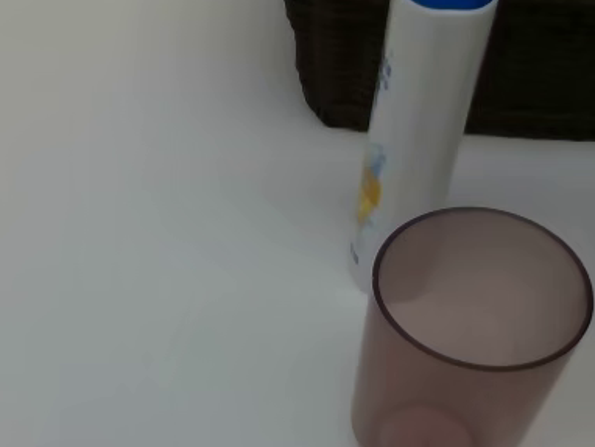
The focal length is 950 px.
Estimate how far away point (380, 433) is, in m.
0.341
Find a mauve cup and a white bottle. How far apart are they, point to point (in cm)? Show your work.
Mauve cup: pixel (478, 315), depth ≈ 34.8 cm
White bottle: pixel (436, 30), depth ≈ 31.2 cm
Difference across the image ≈ 9.5 cm
Depth difference = 34.8 − 31.2 = 3.6 cm
Distance = √(difference across the image² + depth difference²) = √(9.5² + 3.6²) = 10.2 cm
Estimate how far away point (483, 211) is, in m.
0.317
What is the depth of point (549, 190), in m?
0.454
